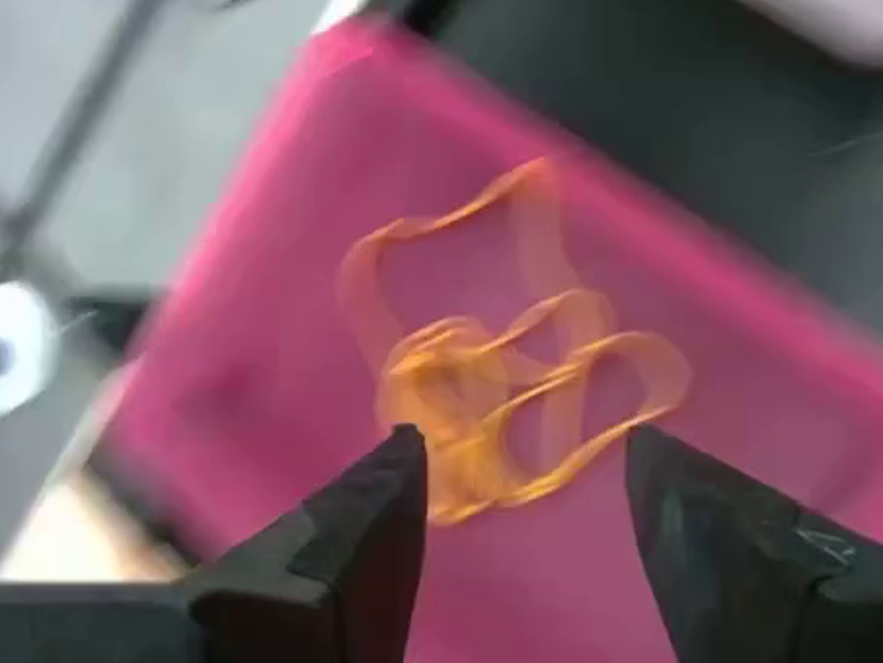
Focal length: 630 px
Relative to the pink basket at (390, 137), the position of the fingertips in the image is lower.
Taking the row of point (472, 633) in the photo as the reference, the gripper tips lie above it.
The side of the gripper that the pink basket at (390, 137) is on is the left.
